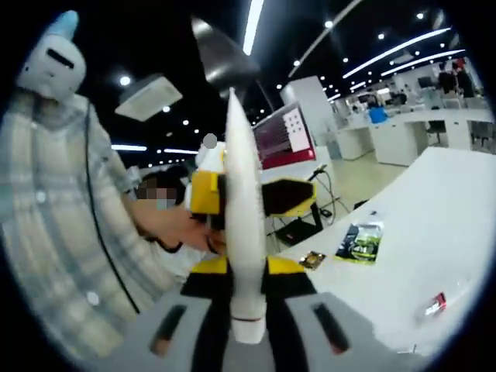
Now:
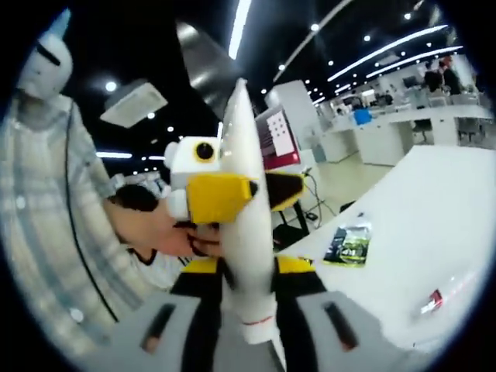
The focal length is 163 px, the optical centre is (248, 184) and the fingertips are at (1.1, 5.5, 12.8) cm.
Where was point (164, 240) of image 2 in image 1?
[184, 231]
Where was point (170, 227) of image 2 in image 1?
[187, 219]
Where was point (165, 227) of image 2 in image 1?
[183, 219]
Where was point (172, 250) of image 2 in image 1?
[192, 242]
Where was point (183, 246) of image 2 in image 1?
[200, 240]
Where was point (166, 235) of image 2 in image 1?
[185, 227]
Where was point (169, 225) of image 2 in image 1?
[186, 217]
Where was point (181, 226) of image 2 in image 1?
[198, 219]
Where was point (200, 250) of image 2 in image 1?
[213, 247]
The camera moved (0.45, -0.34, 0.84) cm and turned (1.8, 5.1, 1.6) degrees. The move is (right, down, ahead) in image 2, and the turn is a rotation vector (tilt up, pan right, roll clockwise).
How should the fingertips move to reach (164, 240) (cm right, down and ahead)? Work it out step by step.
Match in image 1: (184, 231)
Lens distortion: too large to triangulate
Estimated depth ≈ 19.2 cm
Right of the camera ≈ -11.4 cm
Down from the camera ≈ 7.6 cm
From the fingertips = (right, down, depth) - fingertips = (-11.4, 7.6, 19.2) - (1.1, 5.5, 12.8) = (-12.5, 2.1, 6.4) cm
Between the fingers? no
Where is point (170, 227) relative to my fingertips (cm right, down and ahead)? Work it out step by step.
Match in image 1: (187, 219)
Lens distortion: too large to triangulate
Estimated depth ≈ 18.3 cm
Right of the camera ≈ -9.8 cm
Down from the camera ≈ 5.4 cm
From the fingertips = (right, down, depth) - fingertips = (-9.8, 5.4, 18.3) - (1.1, 5.5, 12.8) = (-10.9, -0.1, 5.5) cm
Between the fingers? no
